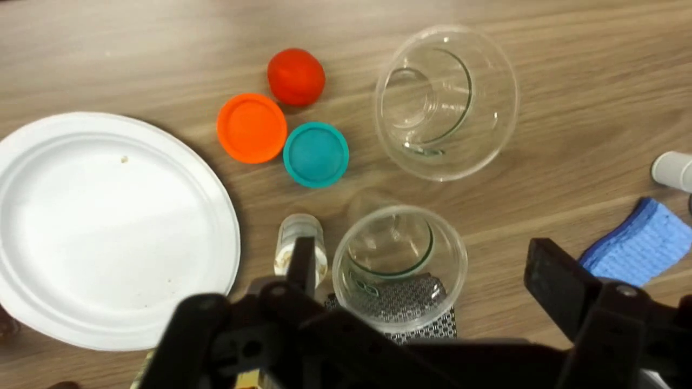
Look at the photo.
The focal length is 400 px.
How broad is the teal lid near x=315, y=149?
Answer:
2.0 inches.
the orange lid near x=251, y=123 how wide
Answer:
2.0 inches.
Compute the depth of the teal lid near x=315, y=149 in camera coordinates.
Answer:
12.2 inches.
